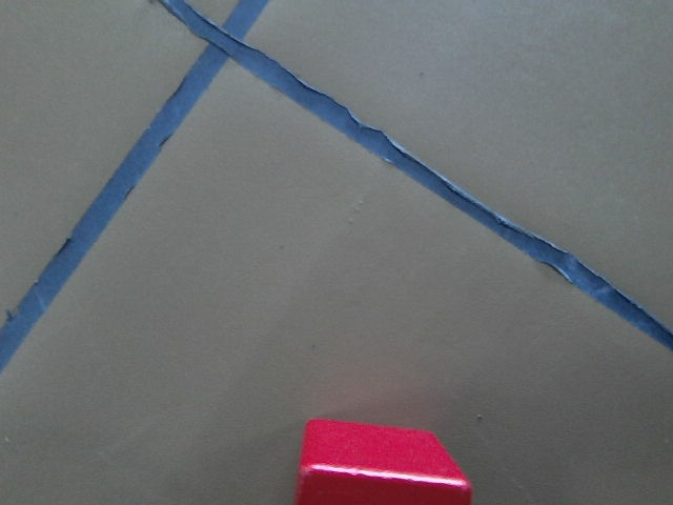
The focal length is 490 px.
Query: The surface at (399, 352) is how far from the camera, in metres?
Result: 0.188 m
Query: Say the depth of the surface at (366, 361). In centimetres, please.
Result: 18.7 cm
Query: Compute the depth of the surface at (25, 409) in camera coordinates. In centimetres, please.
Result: 18.3 cm
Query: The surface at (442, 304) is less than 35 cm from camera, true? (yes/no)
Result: Yes
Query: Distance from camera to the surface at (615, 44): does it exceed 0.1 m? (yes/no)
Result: Yes
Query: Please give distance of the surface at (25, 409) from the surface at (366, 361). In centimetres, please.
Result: 13.0 cm
